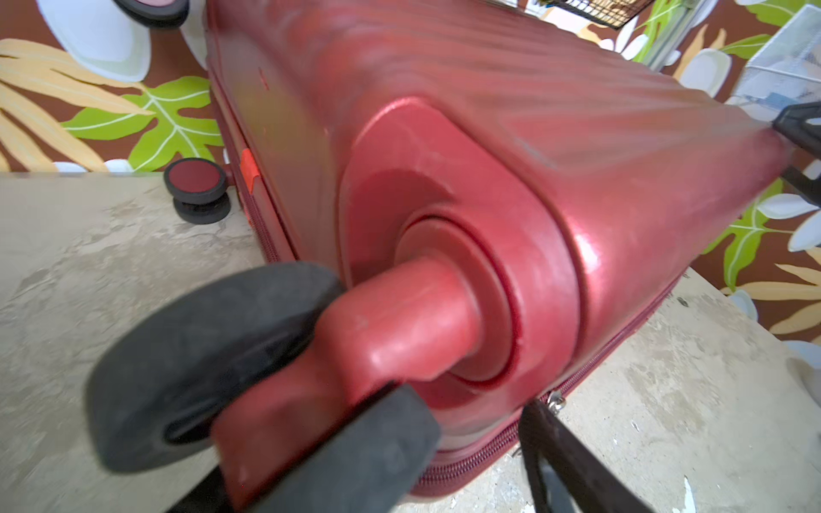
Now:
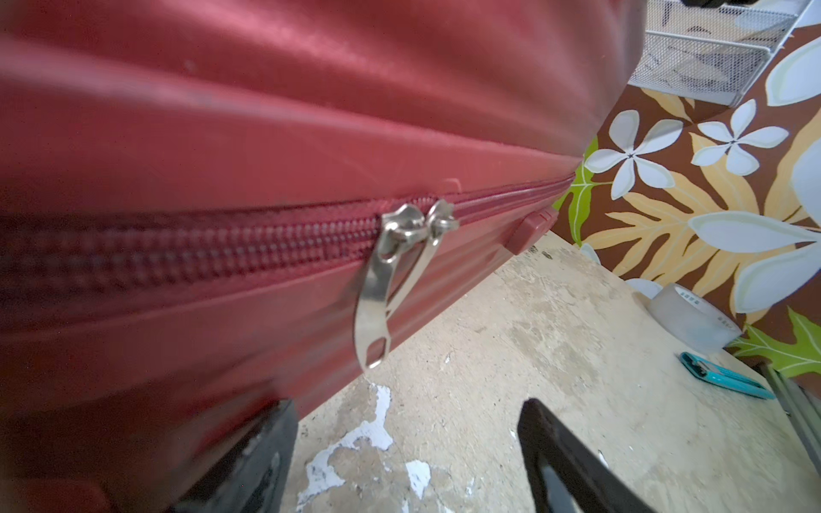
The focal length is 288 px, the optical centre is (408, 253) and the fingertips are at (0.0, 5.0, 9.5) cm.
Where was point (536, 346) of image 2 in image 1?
[647, 387]
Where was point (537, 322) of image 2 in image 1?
[654, 367]
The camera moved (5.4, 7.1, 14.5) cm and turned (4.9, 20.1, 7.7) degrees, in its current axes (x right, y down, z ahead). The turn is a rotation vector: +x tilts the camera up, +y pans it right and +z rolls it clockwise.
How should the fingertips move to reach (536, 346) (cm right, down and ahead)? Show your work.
Match in image 1: (647, 387)
Lens distortion: small, but non-square pixels can throw off triangulation
Depth ≈ 27.2 cm
Right of the camera ≈ 12.1 cm
Down from the camera ≈ 8.2 cm
From the fingertips = (right, down, depth) − fingertips = (12.1, 8.2, 27.2) − (0.0, 5.0, 9.5) = (12.1, 3.2, 17.7) cm
Would closing now pinch that exact spot? no
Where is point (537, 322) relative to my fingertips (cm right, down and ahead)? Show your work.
Match in image 1: (654, 367)
Lens distortion: small, but non-square pixels can throw off triangulation
Depth ≈ 30.4 cm
Right of the camera ≈ 13.6 cm
Down from the camera ≈ 6.8 cm
From the fingertips = (right, down, depth) − fingertips = (13.6, 6.8, 30.4) − (0.0, 5.0, 9.5) = (13.6, 1.8, 20.9) cm
Would closing now pinch that exact spot? no
